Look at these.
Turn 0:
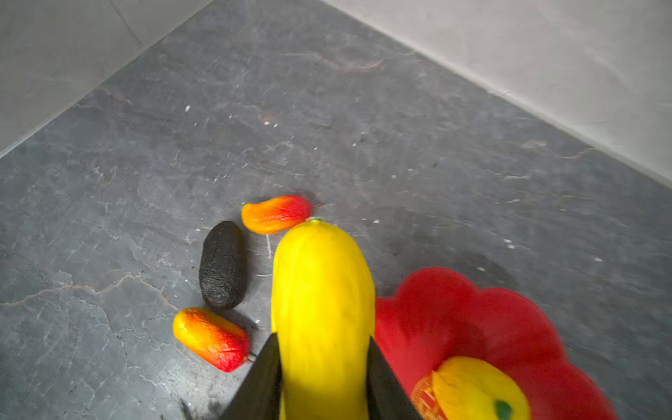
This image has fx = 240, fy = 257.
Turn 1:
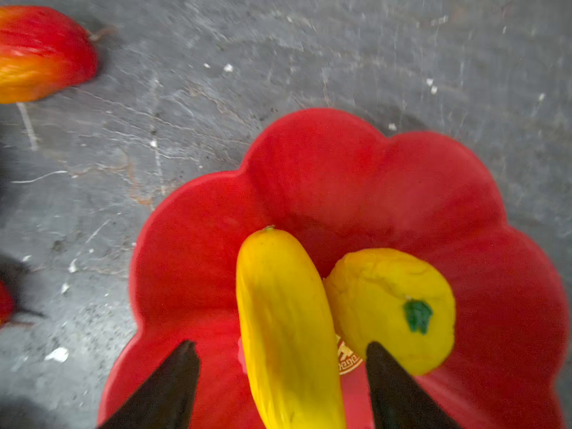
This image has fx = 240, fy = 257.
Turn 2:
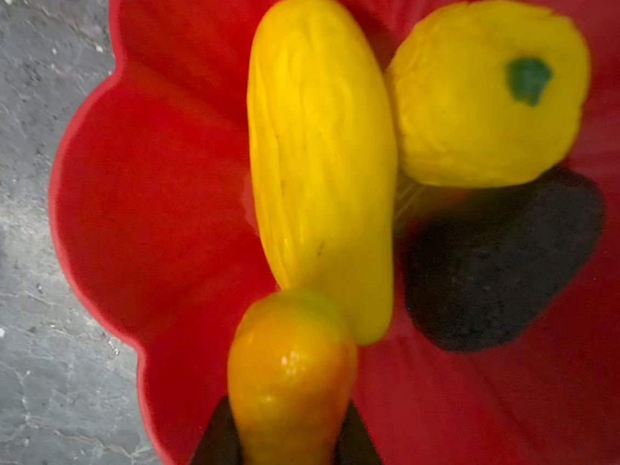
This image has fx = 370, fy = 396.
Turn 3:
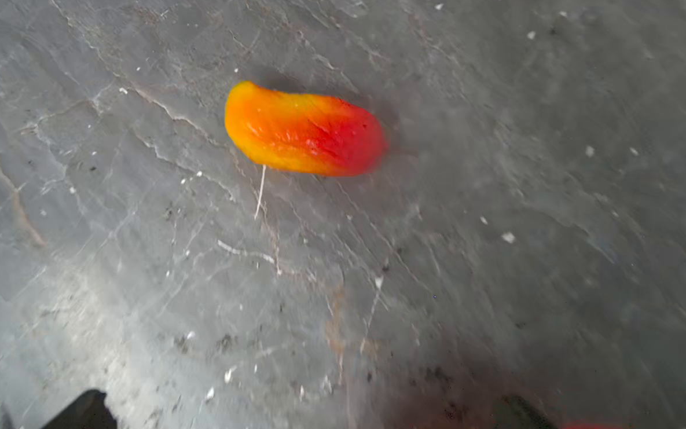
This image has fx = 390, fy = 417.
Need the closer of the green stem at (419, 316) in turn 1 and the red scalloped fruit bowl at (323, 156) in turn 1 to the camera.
the green stem
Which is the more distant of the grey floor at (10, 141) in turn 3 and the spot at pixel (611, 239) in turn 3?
the spot at pixel (611, 239) in turn 3
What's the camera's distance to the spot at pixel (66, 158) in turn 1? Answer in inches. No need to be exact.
approx. 6 inches
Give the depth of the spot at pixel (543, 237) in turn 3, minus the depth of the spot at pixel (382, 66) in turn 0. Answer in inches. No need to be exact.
-7 inches
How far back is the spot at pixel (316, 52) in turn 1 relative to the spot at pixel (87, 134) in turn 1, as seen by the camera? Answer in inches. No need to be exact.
approx. 1 inch
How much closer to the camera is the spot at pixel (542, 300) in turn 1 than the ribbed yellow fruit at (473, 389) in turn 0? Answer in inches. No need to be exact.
2 inches
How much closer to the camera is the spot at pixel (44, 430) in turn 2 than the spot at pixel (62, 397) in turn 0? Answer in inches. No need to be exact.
3 inches
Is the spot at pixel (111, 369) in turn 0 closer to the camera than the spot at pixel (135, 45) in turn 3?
no
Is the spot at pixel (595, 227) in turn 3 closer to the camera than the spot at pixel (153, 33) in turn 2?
no
